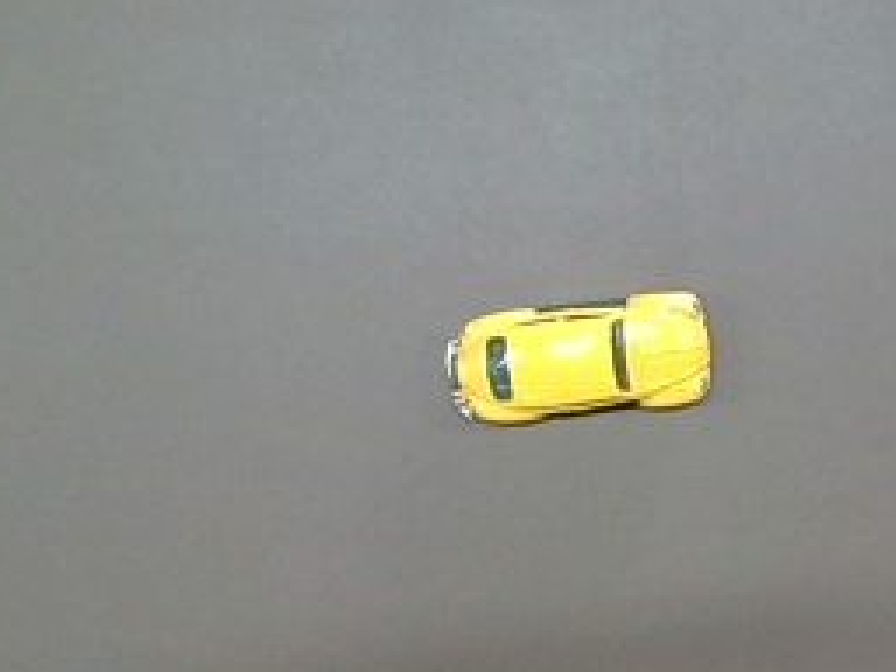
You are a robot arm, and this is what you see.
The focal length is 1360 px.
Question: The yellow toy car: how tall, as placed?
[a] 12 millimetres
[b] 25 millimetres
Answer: [b] 25 millimetres

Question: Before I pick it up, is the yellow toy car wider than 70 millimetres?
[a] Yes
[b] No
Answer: [b] No

